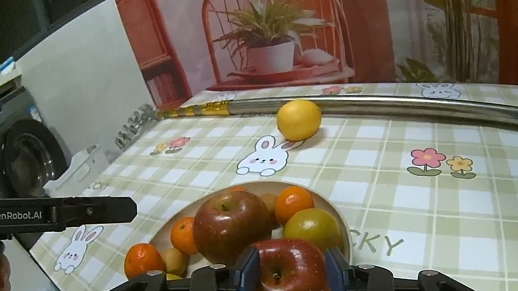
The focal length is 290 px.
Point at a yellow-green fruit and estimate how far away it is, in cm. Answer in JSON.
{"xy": [313, 230], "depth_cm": 21.0}
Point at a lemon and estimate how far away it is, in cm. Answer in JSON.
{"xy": [299, 119], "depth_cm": 37.4}
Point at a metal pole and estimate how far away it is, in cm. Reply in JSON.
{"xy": [442, 109], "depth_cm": 35.3}
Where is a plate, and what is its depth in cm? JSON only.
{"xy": [341, 222], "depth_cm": 23.2}
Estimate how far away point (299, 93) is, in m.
0.556
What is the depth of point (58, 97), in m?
1.103
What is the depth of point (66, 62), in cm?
103.7
